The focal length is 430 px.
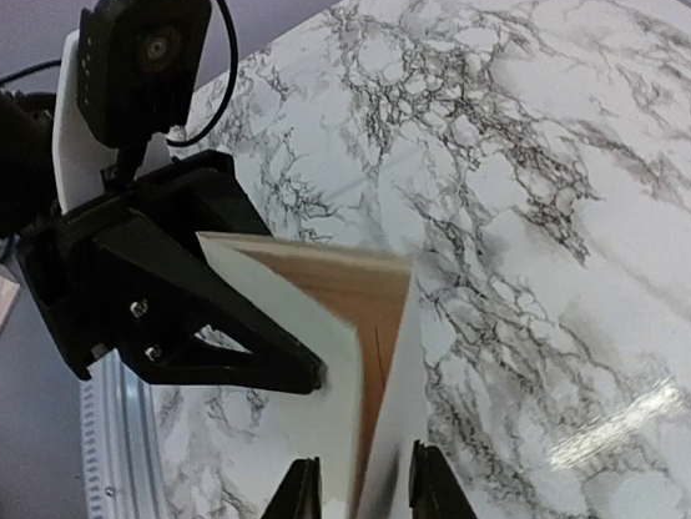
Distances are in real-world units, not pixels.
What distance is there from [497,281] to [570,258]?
0.183 ft

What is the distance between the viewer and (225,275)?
0.14 metres

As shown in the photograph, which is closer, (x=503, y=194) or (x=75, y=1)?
(x=503, y=194)

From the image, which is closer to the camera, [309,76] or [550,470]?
[550,470]

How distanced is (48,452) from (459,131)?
0.59 meters

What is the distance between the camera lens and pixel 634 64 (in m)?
0.32

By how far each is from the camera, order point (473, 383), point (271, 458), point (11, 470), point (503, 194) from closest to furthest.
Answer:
point (473, 383) < point (271, 458) < point (503, 194) < point (11, 470)

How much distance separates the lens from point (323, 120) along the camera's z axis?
45.4cm

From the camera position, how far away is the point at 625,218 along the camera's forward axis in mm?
266

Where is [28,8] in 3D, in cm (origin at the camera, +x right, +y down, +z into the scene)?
(-49.6, -39.1, 46.4)

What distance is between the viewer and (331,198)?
1.287ft

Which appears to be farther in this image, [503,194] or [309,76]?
[309,76]

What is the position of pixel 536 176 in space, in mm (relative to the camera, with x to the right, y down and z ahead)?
(151, -65, 313)

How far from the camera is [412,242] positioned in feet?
1.10

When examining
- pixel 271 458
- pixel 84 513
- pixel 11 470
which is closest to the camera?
pixel 271 458

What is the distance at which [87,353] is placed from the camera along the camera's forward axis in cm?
14.9

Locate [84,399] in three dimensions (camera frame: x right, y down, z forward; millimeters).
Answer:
(-302, 162, 418)

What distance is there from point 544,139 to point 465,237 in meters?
0.11

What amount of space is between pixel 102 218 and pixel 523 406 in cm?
24.8

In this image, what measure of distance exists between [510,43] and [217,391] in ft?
1.47

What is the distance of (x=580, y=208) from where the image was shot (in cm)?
28.5

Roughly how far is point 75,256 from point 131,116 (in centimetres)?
5.0

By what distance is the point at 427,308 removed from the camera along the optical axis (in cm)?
30.3
